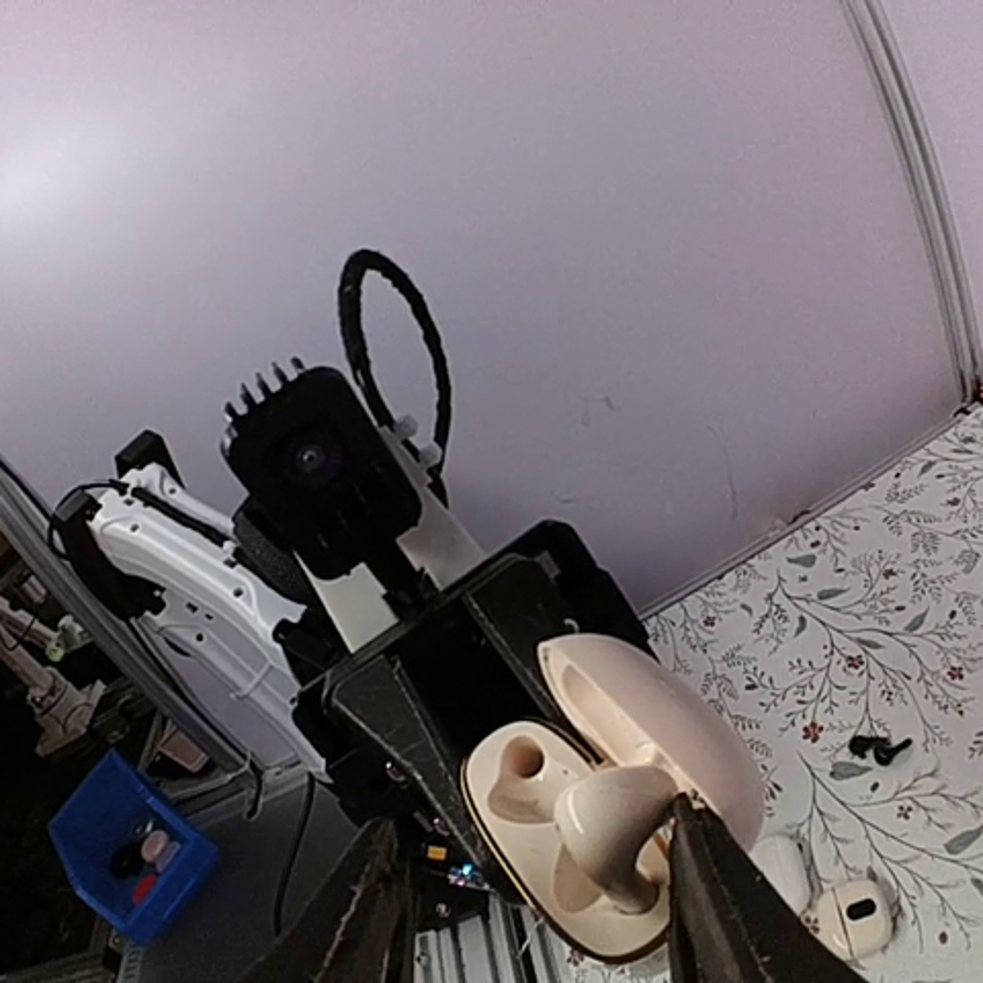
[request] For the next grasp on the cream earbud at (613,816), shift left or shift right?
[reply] right
